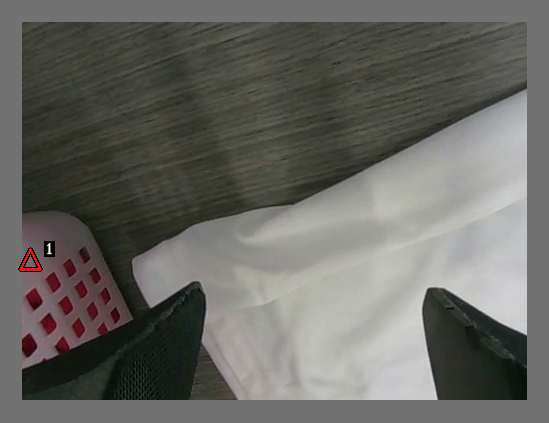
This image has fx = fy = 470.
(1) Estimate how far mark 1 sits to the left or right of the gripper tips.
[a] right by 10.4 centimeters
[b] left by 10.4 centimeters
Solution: b
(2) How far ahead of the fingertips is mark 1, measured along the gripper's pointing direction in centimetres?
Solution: 2.0 centimeters.
